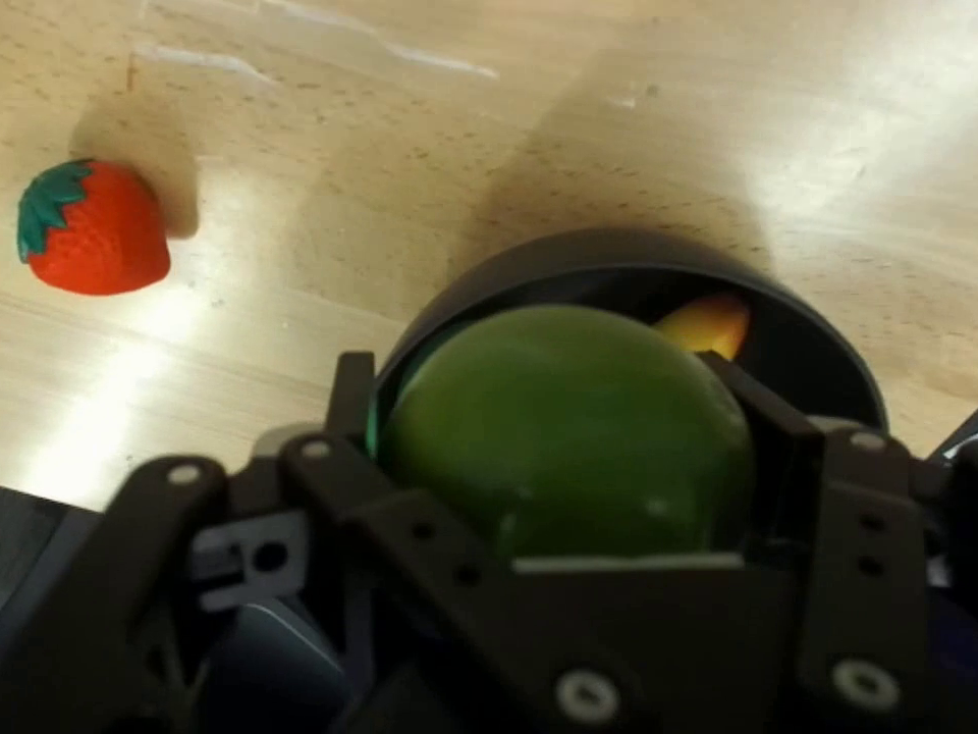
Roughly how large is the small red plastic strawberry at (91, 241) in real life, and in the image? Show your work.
Physical size ≈ 4.4 cm
Edge pixels: (81, 160), (99, 295)
Size in pixels = √((99 − 81)² + (295 − 160)²) = 136 px
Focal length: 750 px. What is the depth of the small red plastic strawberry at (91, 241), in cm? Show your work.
Distance from the camera = focal length × physical size ÷ size in pixels = 750 × 4.4 ÷ 136 = 24.3 cm
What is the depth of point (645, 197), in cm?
25.0
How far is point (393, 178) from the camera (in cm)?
25.6
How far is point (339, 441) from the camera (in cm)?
11.9
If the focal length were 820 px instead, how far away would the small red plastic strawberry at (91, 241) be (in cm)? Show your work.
Distance from the camera = focal length × physical size ÷ size in pixels = 820 × 4.4 ÷ 136 = 26.5 cm
